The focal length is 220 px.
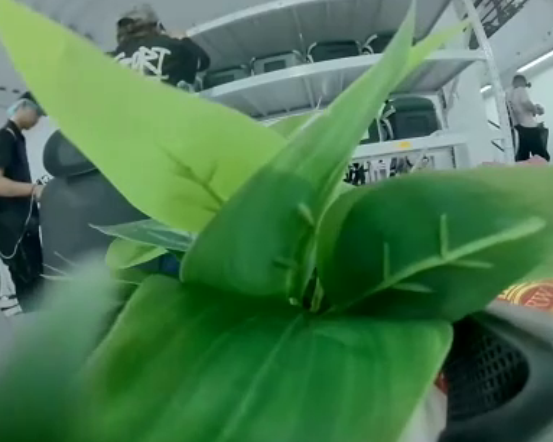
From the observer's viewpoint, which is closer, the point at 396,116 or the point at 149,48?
the point at 149,48

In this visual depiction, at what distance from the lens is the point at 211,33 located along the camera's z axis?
1.007 meters

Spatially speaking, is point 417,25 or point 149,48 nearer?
point 149,48

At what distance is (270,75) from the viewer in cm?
92.3

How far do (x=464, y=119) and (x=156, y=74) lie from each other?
1775mm

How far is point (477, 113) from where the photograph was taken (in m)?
1.020

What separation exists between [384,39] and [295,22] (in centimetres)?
54.9

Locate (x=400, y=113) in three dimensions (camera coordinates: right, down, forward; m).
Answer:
(0.634, -0.535, 0.922)

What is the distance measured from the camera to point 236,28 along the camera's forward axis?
98.5 cm

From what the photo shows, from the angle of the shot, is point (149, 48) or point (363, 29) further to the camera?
point (363, 29)

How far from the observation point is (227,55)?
127.3cm

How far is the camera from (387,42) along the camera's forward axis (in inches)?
32.87

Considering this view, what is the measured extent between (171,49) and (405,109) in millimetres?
1105

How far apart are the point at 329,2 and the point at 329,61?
0.420 m

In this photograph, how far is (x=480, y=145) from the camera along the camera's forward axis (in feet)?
3.521

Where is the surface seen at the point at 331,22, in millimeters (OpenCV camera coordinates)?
(324, -1210, 982)

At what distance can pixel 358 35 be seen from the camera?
1.117m

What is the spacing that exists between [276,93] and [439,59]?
2.977 feet

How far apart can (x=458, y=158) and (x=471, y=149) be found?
0.429 feet

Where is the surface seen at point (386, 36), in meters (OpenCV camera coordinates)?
(0.586, -0.975, 0.832)

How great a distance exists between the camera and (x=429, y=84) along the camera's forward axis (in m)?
1.061
